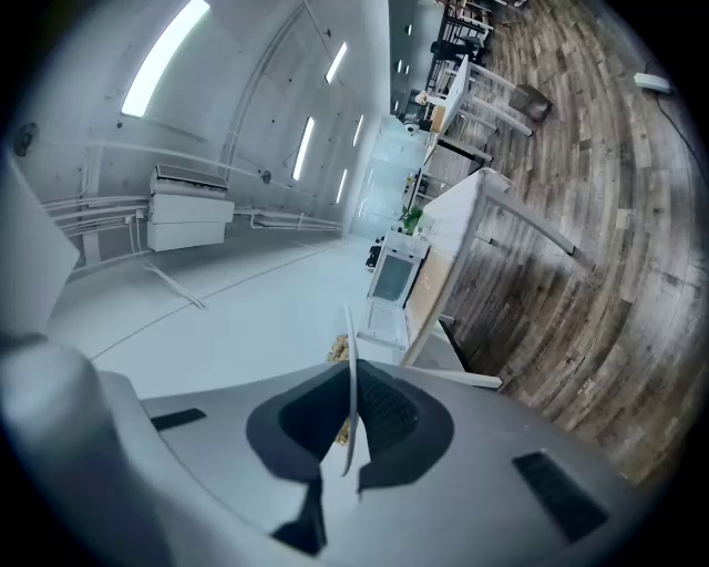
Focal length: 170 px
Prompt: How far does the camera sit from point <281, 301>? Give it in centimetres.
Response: 128.6 cm

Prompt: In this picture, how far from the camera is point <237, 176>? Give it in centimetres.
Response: 218.4 cm

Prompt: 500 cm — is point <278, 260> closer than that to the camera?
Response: yep

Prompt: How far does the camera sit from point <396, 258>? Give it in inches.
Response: 37.3 in

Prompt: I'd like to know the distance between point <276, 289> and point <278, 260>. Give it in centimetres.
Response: 88.1 cm

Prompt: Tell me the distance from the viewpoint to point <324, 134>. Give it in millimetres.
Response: 4072 mm

